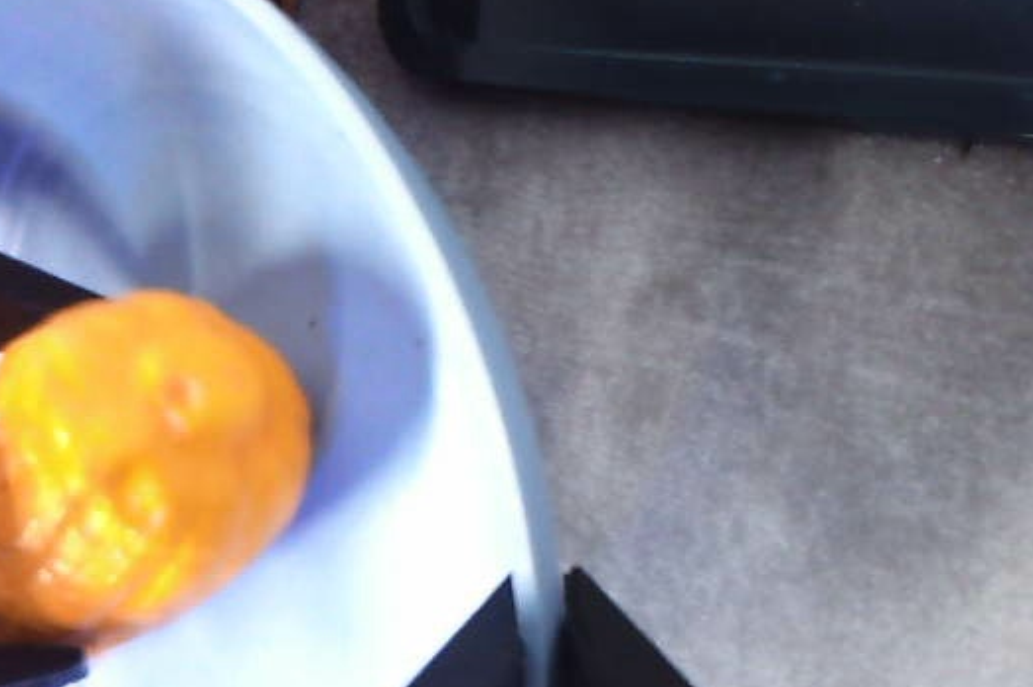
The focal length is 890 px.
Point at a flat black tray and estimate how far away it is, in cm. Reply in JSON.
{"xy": [785, 12], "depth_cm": 18.6}
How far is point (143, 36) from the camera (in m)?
0.132
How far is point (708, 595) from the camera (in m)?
0.205
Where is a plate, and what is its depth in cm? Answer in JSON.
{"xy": [392, 565], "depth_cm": 13.7}
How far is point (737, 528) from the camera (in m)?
0.200
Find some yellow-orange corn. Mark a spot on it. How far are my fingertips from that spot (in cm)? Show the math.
Where the fingertips would meet: pixel (550, 596), depth: about 12.3 cm
Yellow-orange corn: pixel (115, 466), depth: about 11.6 cm
Ahead = object depth - fingertip depth = 11.6 - 12.3 = -0.7 cm
Right of the fingertips: about -5.7 cm
Down from the fingertips: about -1.9 cm
Total distance = sqrt(ahead^2 + right^2 + down^2) = sqrt((-0.7)^2 + (-5.7)^2 + (-1.9)^2) = 6.0 cm
